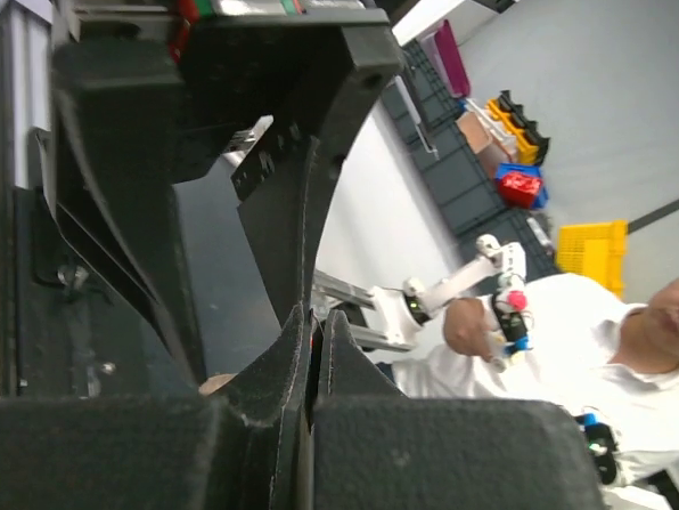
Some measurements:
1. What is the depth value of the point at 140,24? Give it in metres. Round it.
0.10 metres
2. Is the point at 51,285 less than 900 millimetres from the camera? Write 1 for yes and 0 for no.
1
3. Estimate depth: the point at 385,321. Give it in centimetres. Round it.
108 centimetres
